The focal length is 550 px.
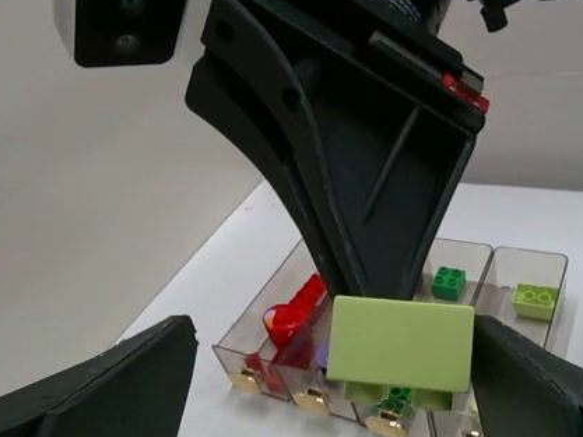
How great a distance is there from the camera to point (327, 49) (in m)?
0.190

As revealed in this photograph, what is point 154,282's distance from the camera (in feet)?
2.524

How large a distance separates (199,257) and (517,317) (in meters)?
0.463

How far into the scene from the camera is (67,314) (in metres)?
0.657

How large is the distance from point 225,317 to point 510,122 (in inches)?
18.72

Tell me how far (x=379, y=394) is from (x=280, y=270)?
1.760 feet

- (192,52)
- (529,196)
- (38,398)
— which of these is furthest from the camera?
(529,196)

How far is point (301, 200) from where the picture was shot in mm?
188

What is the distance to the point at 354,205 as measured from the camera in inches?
6.99

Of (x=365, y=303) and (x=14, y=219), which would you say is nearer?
(x=365, y=303)

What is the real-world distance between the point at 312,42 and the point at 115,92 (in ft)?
1.801

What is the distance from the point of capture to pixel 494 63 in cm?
72.2

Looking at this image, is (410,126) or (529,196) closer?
(410,126)

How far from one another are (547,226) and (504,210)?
0.069 m

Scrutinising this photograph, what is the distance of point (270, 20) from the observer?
0.191 m

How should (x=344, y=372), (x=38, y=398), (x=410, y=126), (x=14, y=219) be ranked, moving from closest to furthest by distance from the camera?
(x=38, y=398), (x=344, y=372), (x=410, y=126), (x=14, y=219)

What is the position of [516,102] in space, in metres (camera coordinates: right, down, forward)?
(0.309, -0.159, 0.737)

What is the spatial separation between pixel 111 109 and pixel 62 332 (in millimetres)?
269

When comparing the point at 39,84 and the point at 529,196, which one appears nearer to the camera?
the point at 39,84

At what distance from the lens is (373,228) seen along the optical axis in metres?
0.176

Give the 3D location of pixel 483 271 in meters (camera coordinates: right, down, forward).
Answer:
(0.212, 0.059, 0.585)

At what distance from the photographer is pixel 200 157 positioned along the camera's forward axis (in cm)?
82.6

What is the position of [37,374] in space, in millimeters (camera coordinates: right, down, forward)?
(-285, 177, 630)
